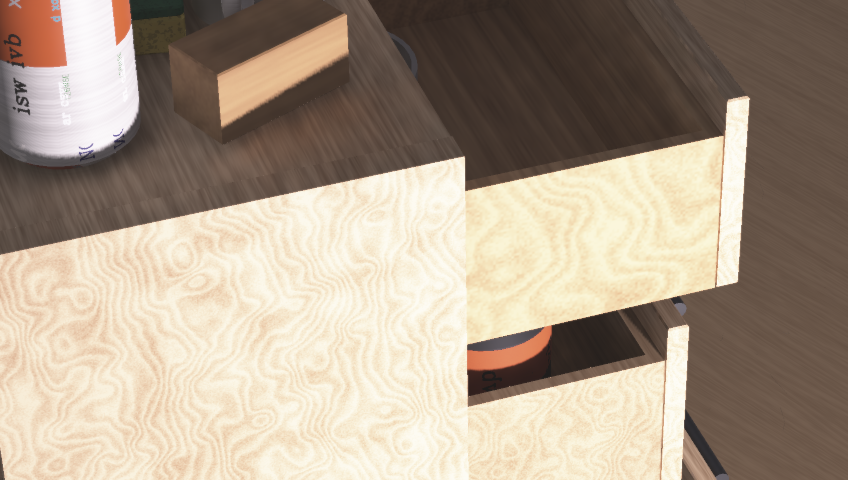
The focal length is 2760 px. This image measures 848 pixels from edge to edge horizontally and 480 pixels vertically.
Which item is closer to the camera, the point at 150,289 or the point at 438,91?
the point at 150,289

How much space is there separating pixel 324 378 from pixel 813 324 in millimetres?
2090

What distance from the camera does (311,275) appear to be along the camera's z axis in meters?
1.322

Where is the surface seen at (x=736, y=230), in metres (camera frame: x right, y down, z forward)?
(0.162, -0.005, 1.432)

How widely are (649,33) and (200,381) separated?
1.044ft

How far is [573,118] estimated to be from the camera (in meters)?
1.575

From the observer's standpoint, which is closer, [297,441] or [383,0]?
[297,441]

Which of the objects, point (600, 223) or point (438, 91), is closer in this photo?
point (600, 223)

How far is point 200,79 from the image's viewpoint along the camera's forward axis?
1311 millimetres

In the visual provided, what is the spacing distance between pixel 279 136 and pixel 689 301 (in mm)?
2139

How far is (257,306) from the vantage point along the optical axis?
132.2cm

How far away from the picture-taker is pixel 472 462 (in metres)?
1.469

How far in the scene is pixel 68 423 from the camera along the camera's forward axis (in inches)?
52.18

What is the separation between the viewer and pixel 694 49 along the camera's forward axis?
1.418 meters

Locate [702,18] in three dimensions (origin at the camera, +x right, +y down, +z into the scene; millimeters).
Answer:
(398, -317, 3942)

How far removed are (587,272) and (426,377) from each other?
10.4cm

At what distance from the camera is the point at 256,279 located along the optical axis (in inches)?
51.66

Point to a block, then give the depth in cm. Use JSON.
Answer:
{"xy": [258, 65], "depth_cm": 131.3}
